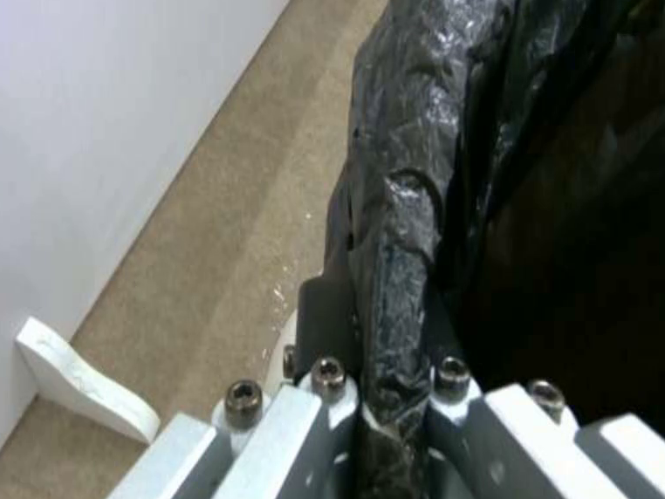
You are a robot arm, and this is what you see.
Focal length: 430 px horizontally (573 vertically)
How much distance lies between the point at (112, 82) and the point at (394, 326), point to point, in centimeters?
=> 47.4 centimeters
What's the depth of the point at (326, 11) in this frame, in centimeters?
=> 104.6 centimeters
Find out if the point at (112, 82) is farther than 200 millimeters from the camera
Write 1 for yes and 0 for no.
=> 1
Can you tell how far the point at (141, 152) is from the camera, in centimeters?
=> 56.4 centimeters
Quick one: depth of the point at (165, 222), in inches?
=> 25.6 inches
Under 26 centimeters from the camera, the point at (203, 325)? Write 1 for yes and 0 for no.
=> 0
